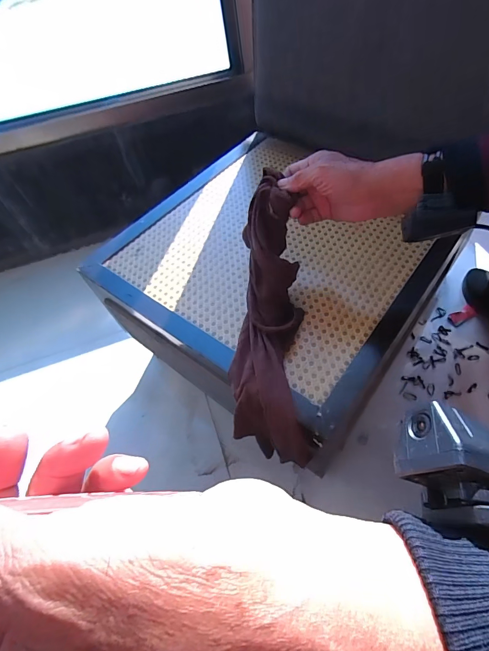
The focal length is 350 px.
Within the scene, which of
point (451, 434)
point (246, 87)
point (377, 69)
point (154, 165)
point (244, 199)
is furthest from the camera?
point (154, 165)

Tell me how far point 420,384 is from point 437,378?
39mm

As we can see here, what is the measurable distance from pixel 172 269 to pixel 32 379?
0.484m

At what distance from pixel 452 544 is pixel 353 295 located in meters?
0.412

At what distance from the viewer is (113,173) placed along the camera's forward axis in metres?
1.017

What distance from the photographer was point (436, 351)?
2.434 ft

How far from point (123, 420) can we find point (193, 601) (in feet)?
2.263

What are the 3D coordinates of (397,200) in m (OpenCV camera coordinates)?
(0.176, -0.144, 0.389)

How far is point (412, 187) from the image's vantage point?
1.224 ft

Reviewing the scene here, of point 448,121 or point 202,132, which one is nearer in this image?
point 448,121

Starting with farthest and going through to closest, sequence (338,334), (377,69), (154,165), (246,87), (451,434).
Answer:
1. (154,165)
2. (246,87)
3. (377,69)
4. (338,334)
5. (451,434)

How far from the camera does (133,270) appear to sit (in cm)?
59.9

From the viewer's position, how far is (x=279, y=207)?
1.444 ft

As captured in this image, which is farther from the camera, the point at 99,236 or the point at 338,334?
the point at 99,236

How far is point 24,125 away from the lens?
0.863 m

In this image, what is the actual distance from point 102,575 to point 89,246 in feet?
3.724

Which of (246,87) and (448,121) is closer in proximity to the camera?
(448,121)

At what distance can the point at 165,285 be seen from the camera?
1.872ft

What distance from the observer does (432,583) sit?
0.354ft

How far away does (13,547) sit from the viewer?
91mm

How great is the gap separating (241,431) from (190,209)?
42.5cm

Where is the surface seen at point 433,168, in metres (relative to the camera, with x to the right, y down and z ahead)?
(0.201, -0.167, 0.355)

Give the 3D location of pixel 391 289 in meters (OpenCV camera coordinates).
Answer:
(0.217, -0.054, 0.500)
